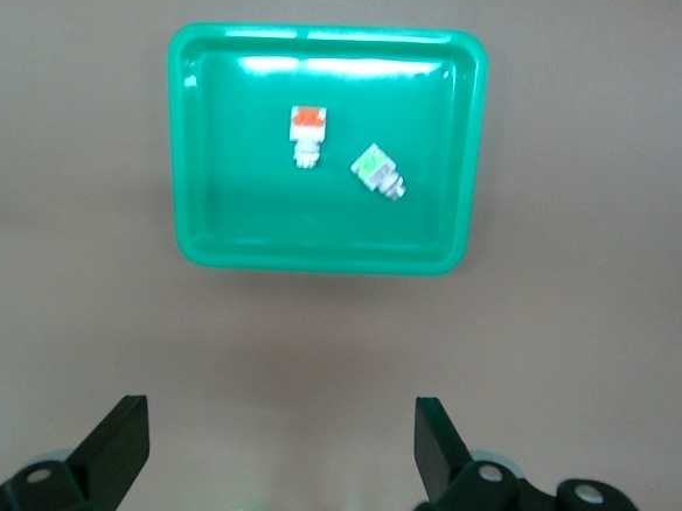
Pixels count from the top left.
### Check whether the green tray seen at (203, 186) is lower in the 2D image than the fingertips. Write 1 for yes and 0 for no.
0.

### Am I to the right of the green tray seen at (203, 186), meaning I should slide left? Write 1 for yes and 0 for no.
1

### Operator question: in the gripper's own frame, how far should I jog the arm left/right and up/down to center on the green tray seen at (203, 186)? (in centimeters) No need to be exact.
Move 12 cm left and 9 cm up.

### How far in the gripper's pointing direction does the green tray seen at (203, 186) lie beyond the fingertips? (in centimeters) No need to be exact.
About 37 cm, forward only.

